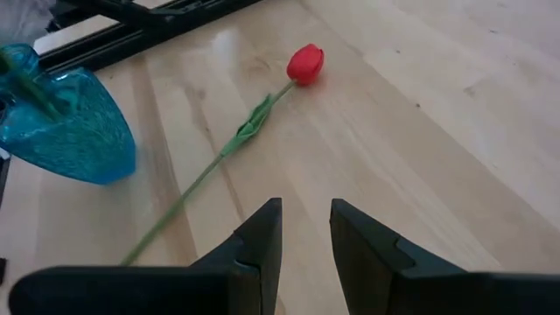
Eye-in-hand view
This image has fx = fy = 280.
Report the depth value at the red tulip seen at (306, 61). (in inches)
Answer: I'd estimate 11.5 in.
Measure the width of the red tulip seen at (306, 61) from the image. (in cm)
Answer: About 3.3 cm across.
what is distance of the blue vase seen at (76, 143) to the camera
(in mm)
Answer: Close to 227 mm.
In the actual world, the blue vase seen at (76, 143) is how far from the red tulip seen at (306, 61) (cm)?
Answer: They're about 22.2 cm apart.
